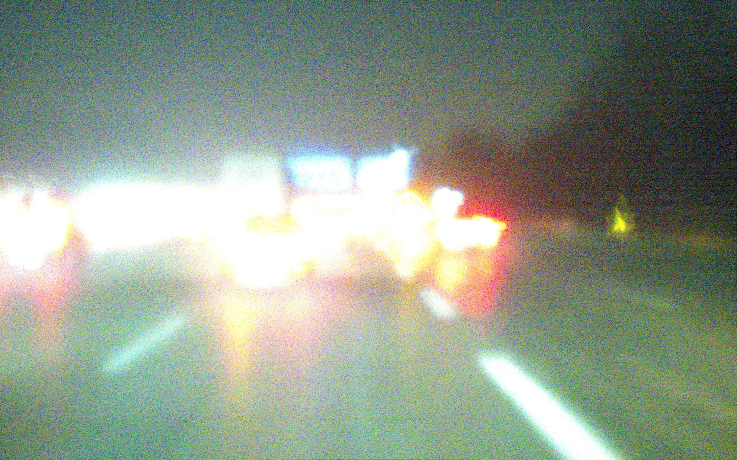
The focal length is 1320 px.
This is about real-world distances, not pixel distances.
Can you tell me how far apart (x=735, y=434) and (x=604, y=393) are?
7.01ft

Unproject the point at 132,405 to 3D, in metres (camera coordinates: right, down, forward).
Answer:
(-1.85, 1.42, 10.40)

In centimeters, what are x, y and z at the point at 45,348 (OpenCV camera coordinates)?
(-350, 133, 1433)

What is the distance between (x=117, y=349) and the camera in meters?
14.4

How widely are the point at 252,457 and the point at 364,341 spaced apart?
745 centimetres

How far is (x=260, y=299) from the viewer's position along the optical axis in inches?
861

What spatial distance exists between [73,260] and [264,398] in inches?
843

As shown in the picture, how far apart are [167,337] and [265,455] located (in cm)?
742

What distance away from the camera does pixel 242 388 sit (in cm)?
1119

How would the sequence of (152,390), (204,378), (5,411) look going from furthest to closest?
(204,378) > (152,390) > (5,411)

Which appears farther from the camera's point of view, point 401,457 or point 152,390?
point 152,390

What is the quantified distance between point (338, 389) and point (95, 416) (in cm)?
226

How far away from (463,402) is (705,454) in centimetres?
263

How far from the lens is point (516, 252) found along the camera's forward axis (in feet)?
138

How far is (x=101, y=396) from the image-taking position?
1075 centimetres

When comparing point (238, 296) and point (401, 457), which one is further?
point (238, 296)

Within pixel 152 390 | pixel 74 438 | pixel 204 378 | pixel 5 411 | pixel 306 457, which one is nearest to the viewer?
pixel 306 457

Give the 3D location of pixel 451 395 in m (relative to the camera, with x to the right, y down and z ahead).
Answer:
(0.70, 1.38, 10.69)

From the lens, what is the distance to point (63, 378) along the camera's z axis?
1177cm

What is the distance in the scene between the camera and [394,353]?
1416 centimetres

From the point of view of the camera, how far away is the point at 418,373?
12371 millimetres

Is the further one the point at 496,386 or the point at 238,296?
the point at 238,296

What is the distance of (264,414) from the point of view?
9918 mm
